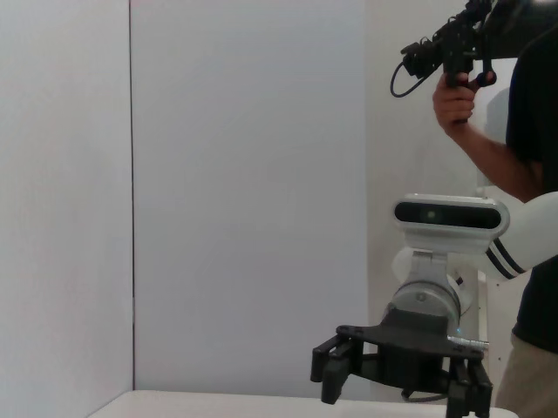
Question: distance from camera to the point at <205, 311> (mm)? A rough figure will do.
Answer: around 844 millimeters

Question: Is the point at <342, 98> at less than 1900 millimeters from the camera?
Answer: yep

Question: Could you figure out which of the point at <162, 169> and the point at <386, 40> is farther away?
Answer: the point at <386, 40>

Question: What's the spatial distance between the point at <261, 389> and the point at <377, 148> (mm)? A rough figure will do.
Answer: around 895 millimeters

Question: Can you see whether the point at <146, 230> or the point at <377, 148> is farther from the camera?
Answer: the point at <377, 148>

